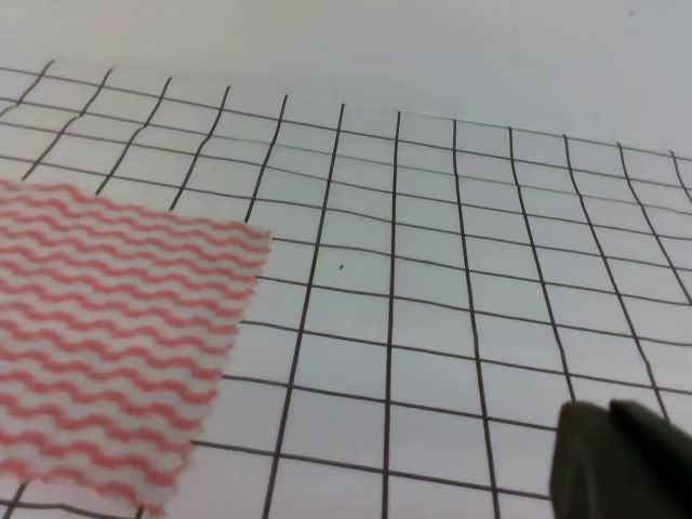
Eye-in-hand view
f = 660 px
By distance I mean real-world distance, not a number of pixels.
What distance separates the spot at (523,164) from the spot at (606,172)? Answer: Approximately 7.2 cm.
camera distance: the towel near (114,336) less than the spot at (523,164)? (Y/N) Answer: Y
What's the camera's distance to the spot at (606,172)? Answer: It's 54.5 cm away.
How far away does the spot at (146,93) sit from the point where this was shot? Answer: That's 53.4 cm.
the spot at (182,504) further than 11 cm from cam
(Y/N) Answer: Y
